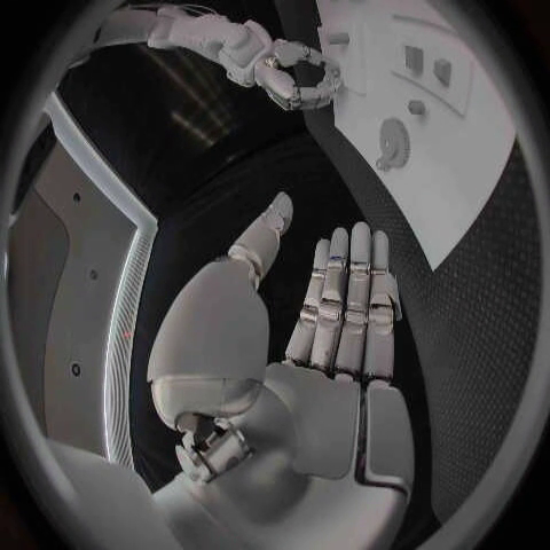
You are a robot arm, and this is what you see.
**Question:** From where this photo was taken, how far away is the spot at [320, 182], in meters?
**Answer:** approx. 0.872 meters

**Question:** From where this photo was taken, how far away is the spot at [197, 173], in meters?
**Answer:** approx. 1.138 meters

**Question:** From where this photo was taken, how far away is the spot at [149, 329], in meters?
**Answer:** approx. 0.848 meters

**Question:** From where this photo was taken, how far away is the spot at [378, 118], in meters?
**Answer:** approx. 0.152 meters

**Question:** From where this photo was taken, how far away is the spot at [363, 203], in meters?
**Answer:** approx. 0.318 meters

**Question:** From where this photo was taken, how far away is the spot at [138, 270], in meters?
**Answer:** approx. 0.913 meters

